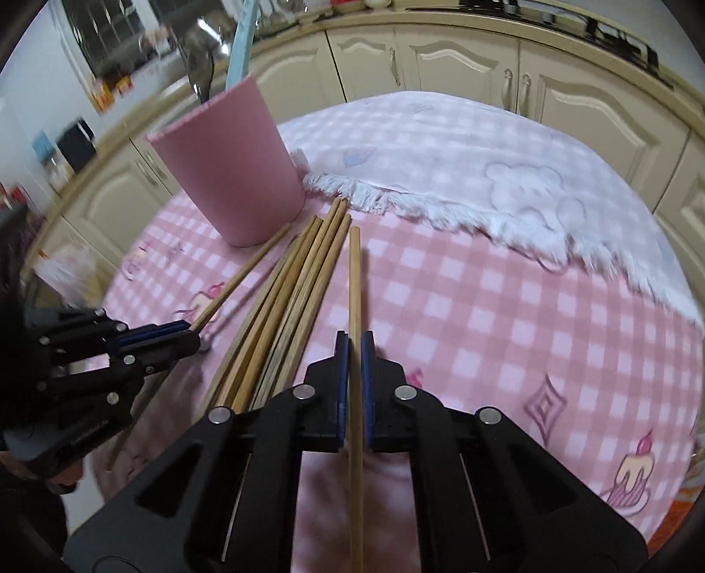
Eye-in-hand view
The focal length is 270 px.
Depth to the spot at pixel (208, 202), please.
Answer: About 15.8 centimetres
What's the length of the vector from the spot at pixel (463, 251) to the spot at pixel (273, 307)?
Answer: About 11.7 centimetres
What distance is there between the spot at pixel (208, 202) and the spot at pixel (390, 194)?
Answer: About 12.6 centimetres
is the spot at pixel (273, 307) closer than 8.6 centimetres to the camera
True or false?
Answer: False
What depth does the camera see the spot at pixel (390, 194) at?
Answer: About 18.2 centimetres
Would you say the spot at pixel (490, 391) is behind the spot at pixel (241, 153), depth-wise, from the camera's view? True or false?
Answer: False
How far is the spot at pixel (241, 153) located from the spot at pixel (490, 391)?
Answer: About 18.6 centimetres
